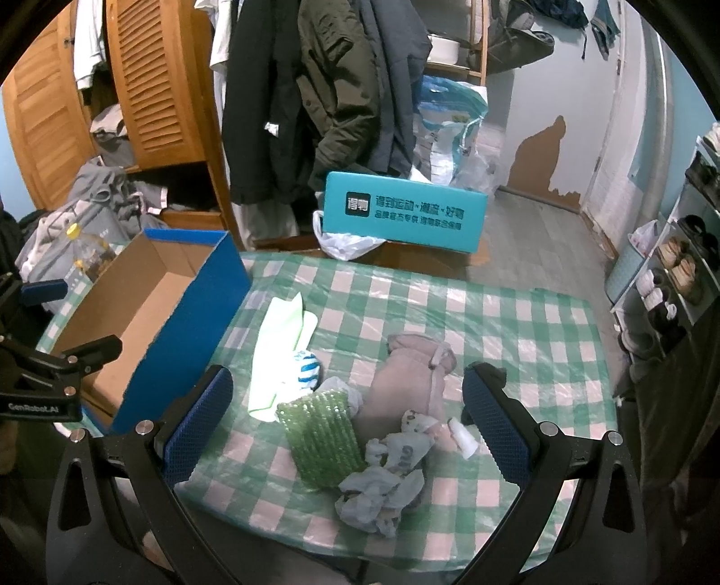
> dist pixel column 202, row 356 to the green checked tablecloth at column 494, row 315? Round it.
43 centimeters.
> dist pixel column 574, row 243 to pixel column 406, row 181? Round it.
125 centimeters.
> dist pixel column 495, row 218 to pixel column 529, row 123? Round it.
62 centimeters.
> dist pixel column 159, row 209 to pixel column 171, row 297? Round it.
75 centimeters.
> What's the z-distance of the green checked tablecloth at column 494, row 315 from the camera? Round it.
38 centimeters.
